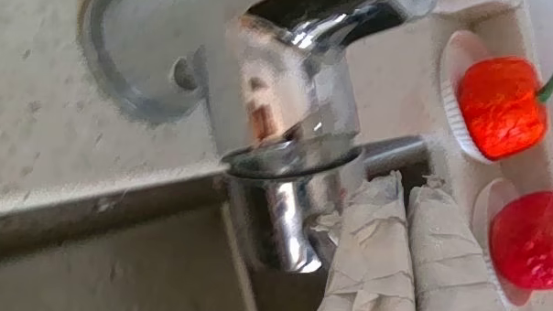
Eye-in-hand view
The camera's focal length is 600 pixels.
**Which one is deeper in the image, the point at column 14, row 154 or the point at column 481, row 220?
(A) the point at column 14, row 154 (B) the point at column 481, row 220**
B

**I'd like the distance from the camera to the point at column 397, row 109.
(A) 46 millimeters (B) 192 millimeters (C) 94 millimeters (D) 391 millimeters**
D

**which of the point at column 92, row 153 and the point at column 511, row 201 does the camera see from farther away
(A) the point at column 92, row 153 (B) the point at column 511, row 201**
B

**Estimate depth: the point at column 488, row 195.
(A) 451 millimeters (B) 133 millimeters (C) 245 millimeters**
A

